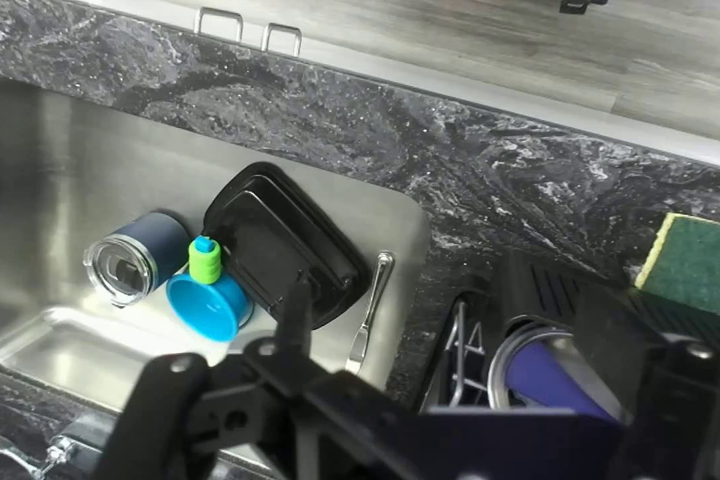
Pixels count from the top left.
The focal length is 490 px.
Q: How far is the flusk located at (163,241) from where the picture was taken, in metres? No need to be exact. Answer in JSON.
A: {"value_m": 0.61}
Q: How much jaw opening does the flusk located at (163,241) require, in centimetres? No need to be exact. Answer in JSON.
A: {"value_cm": 8}
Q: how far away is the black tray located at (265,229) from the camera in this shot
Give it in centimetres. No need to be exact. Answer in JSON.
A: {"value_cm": 57}
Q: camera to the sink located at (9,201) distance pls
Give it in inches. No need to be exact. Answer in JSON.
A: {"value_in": 25}
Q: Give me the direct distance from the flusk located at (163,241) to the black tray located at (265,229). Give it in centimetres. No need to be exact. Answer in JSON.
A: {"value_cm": 14}
